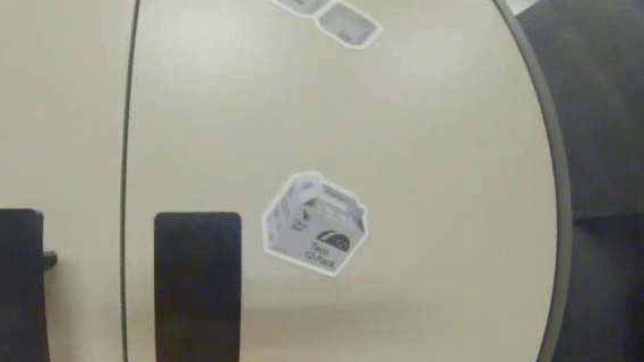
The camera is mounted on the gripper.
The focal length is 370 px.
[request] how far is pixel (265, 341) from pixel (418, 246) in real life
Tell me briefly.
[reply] The straight-line distance between pixel (418, 246) and pixel (265, 341) is 8.8 centimeters.
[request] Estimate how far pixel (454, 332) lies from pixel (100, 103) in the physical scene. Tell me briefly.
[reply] Measured point to point, pixel (100, 103) and pixel (454, 332) are 22.0 centimeters apart.
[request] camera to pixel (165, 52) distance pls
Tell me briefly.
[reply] The z-distance from the camera to pixel (165, 52) is 15.6 centimeters.
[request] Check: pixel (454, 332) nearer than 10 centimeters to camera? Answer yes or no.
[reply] no
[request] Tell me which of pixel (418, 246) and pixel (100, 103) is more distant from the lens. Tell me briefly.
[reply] Of the pair pixel (418, 246) and pixel (100, 103), the one farther out is pixel (418, 246).
